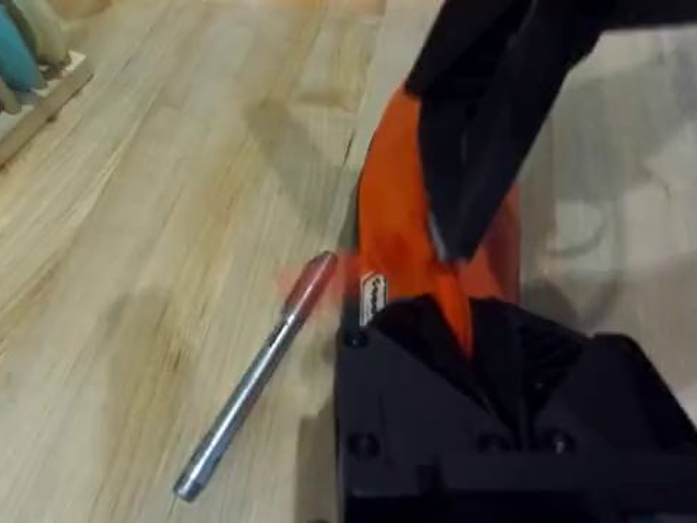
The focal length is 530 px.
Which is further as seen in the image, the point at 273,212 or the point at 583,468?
the point at 273,212

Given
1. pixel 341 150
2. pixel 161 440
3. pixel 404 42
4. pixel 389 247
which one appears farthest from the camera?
pixel 404 42

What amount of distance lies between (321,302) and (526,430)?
162 millimetres

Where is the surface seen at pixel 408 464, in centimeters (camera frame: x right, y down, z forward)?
(1.4, 4.7, 12.2)

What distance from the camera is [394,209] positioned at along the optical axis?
221 mm

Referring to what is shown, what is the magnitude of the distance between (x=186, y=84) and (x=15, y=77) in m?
0.105

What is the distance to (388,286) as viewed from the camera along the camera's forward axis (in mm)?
213

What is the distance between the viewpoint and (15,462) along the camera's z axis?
0.228 meters

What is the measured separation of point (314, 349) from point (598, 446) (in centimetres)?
16.4

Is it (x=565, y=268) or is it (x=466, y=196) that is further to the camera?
(x=565, y=268)

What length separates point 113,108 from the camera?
0.349 meters

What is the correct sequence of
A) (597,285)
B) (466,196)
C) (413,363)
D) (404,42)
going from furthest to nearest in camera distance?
1. (404,42)
2. (597,285)
3. (466,196)
4. (413,363)

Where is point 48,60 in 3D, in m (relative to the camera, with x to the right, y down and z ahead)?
(-0.190, -0.127, 0.327)

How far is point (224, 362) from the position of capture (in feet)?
0.862

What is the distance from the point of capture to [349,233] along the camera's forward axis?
0.313 meters

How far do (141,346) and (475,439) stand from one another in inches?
7.51

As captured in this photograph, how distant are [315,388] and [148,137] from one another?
0.651 feet

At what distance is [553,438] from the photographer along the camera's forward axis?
13.0 cm

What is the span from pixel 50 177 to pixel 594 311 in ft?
1.076

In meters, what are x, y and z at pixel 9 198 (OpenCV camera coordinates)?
(-0.199, -0.037, 0.303)

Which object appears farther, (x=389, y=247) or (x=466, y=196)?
(x=389, y=247)

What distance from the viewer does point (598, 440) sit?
12.9 cm

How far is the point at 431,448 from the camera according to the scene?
4.95 inches
